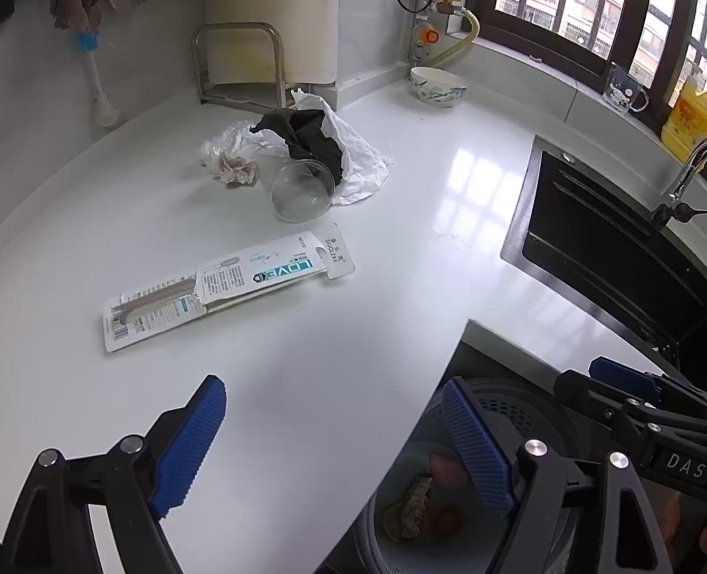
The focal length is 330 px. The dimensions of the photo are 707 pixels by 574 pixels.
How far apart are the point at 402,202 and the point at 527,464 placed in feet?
1.06

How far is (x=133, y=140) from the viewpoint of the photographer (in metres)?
0.42

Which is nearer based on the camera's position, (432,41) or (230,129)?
(230,129)

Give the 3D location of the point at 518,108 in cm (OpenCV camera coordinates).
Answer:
(37.5, -39.9, 57.5)

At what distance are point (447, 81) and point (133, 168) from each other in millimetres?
597

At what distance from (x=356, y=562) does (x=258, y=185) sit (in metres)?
0.41

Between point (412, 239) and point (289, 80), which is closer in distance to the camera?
point (412, 239)

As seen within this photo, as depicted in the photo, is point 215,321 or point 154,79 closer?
point 215,321

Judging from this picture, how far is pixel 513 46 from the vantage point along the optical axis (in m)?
0.55

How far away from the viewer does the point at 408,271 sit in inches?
11.75

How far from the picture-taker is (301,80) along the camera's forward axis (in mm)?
395

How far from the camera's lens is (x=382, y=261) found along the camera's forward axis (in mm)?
302

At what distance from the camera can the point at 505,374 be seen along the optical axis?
11.70 inches

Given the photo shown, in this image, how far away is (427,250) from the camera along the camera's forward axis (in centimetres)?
31.7

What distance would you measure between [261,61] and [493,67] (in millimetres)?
492

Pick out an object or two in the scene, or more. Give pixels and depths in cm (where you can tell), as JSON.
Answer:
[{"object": "brush", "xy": [95, 78], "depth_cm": 29.4}, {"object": "tap", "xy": [693, 163]}, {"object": "grey perforated trash basket", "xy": [391, 567]}, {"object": "flat toothbrush package", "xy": [229, 285], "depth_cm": 24.6}, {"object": "clear plastic cup", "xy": [299, 187]}, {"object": "metal rack", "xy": [240, 67], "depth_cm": 41.8}]

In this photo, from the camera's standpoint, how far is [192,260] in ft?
0.93

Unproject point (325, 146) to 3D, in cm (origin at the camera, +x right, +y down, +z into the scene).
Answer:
(-2.5, -13.6, 29.2)
